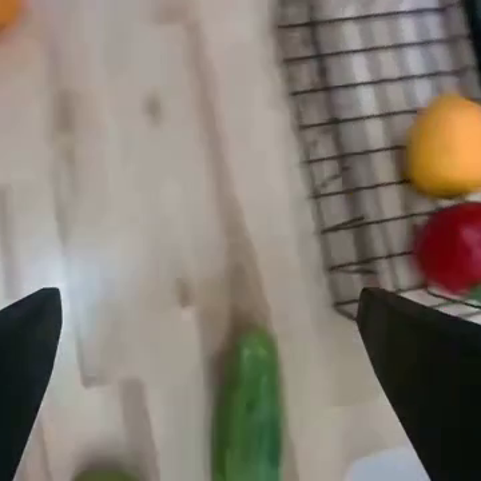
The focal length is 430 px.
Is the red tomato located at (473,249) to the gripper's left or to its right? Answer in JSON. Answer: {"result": "right"}
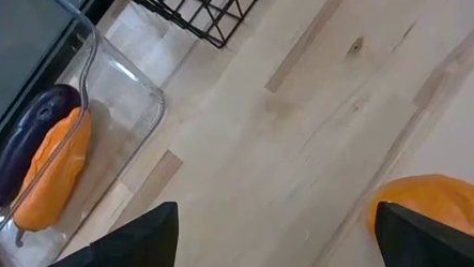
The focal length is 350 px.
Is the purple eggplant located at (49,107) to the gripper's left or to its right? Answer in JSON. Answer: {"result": "left"}
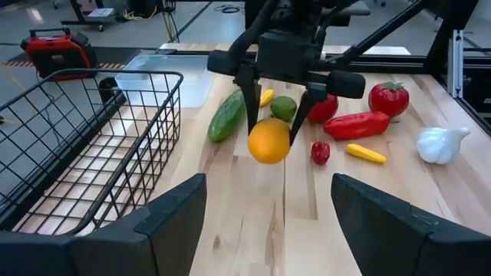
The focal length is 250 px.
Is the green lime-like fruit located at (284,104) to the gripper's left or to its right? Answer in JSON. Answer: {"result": "right"}
